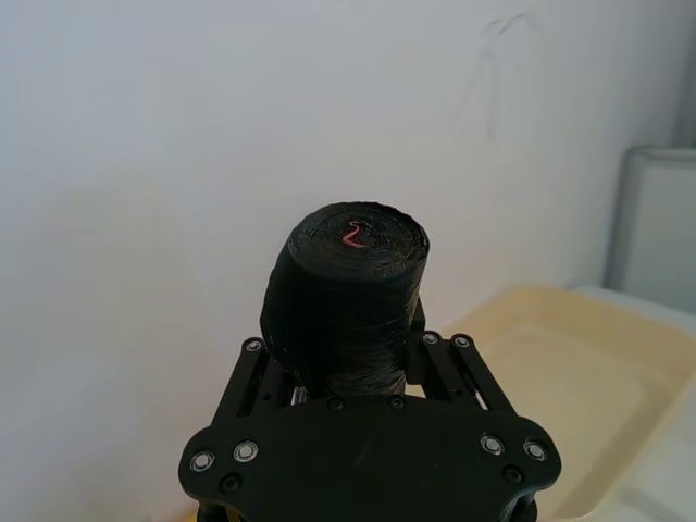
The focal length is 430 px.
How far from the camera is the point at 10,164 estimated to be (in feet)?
0.826

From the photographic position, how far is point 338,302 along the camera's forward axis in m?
0.122

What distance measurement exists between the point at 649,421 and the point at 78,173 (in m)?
0.594

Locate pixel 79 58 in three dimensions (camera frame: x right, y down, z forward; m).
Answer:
(-0.164, -0.127, 0.258)

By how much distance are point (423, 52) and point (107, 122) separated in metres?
0.300

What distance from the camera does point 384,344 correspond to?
0.449 ft

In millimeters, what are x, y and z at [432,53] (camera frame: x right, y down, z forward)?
(85, -215, 432)

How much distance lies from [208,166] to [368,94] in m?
0.167

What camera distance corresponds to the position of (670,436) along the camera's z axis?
46.9 centimetres

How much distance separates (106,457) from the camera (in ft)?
1.093

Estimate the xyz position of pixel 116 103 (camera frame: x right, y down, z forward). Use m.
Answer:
(-0.151, -0.105, 0.276)

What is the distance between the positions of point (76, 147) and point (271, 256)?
166mm

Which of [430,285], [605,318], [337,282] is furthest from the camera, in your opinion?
[605,318]

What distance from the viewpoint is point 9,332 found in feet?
0.897

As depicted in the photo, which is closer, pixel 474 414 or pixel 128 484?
pixel 474 414

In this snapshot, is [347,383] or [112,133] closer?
[347,383]

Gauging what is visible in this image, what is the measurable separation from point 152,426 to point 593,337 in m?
0.572

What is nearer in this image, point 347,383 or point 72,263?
point 347,383

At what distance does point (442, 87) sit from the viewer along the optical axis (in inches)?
17.83

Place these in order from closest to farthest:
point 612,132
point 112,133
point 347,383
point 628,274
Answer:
point 347,383 < point 112,133 < point 612,132 < point 628,274

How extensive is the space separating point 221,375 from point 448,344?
0.278 metres

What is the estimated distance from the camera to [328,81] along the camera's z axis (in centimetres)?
36.9

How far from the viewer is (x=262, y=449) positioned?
0.102m
